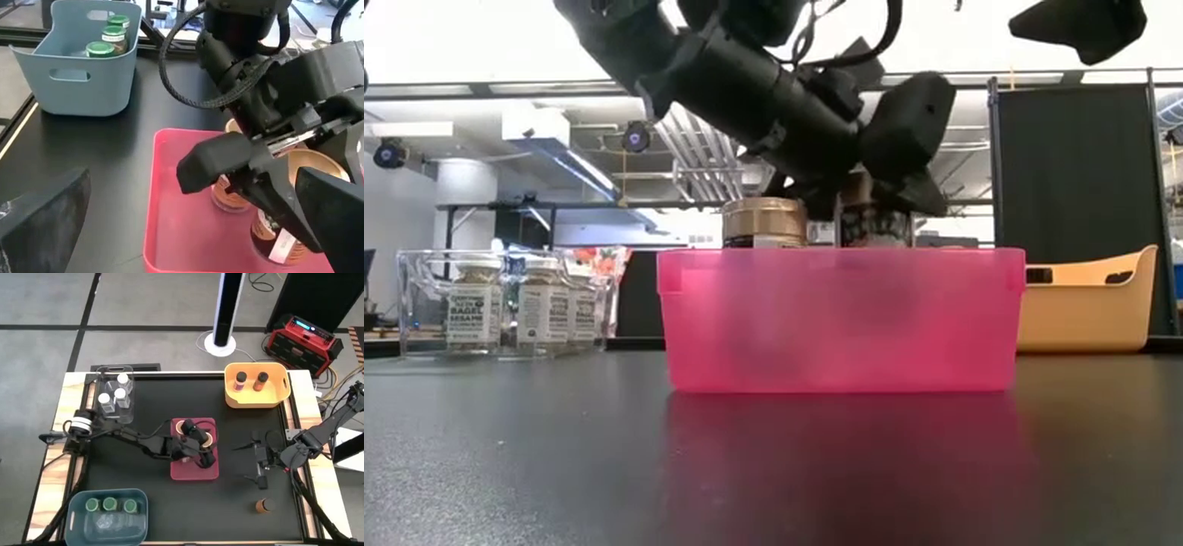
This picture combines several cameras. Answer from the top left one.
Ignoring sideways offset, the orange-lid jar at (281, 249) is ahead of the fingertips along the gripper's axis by 10.7 centimeters.
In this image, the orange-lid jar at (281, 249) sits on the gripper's right.
